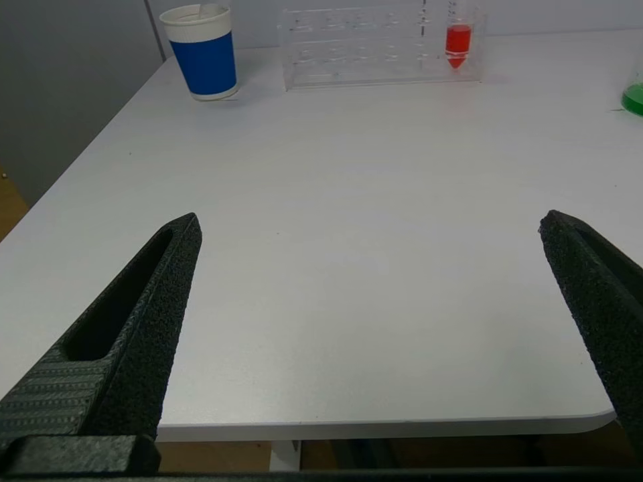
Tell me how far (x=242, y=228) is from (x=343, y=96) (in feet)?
0.811

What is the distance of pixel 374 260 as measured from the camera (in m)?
0.303

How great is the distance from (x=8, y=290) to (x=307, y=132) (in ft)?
0.948

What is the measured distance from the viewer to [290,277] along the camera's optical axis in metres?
0.299

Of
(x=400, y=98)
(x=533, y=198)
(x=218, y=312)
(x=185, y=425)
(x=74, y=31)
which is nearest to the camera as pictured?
(x=185, y=425)

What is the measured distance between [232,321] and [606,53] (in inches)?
23.18

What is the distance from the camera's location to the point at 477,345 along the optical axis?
0.244 meters

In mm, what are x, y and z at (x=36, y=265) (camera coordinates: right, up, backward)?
(-215, -18, -334)

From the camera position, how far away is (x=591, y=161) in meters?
0.368

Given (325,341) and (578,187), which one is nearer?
(325,341)

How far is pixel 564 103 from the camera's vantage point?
1.483ft

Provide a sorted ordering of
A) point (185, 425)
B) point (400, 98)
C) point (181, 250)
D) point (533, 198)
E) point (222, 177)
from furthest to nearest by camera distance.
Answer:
point (400, 98), point (222, 177), point (533, 198), point (185, 425), point (181, 250)

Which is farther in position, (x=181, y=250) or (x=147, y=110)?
(x=147, y=110)

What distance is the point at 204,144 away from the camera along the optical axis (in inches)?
17.72

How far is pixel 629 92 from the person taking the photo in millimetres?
426

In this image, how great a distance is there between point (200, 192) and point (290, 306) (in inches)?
6.38

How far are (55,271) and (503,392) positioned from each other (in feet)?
1.035

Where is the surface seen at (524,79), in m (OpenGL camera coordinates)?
(0.245, 0.194, -0.504)

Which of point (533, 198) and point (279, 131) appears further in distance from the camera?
point (279, 131)

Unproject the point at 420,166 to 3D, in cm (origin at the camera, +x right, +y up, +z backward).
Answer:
(9.0, 6.7, -38.5)

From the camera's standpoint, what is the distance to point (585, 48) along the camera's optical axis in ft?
1.844

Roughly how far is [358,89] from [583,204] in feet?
0.971

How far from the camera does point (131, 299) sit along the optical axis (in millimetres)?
92
